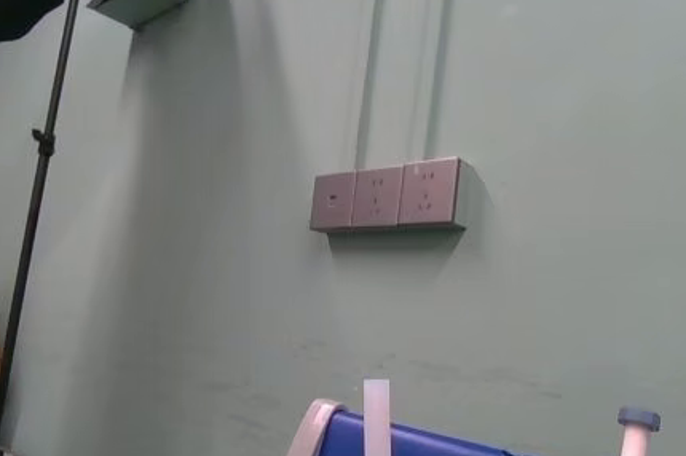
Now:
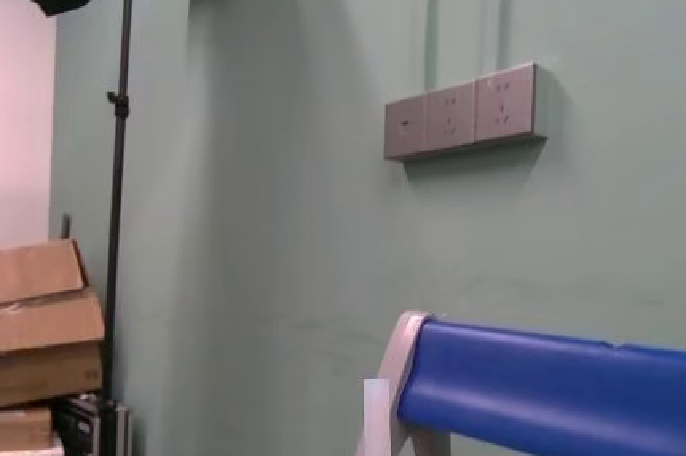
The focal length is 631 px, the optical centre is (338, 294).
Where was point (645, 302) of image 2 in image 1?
[546, 394]
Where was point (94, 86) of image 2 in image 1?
[18, 121]
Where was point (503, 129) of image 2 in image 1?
[425, 216]
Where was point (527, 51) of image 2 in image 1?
[453, 145]
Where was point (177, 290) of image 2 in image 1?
[84, 336]
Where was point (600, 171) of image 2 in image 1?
[512, 266]
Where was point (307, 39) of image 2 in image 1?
[244, 102]
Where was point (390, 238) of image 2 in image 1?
[308, 307]
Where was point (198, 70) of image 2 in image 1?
[131, 117]
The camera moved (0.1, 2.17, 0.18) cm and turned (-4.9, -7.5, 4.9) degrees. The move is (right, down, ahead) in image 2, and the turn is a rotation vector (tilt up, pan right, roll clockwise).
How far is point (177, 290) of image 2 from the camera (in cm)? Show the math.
In image 1: (84, 336)
Lens distortion: small
With the camera's turn undone = (84, 336) rotated by (4.9, 7.5, -4.9) degrees = (178, 298)
Disparity in y = 298 − 290 = 8 px, too small to triangulate
Depth ≈ 161.9 cm
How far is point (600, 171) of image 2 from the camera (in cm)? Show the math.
In image 1: (512, 266)
Lens distortion: small
With the camera's turn undone = (512, 266) rotated by (4.9, 7.5, -4.9) degrees = (601, 190)
Disparity in y = 190 − 171 = 19 px
Pixels from centre = 190 − 294 = -104 px
Depth = (focal length × move down − pixels from centre × move ahead) ÷ disparity = (631 × 2.17 − (-104) × 0.18) ÷ 19 = (1369.27 − (-18.72)) ÷ 19 = 1387.99 ÷ 19 = 73.1 cm
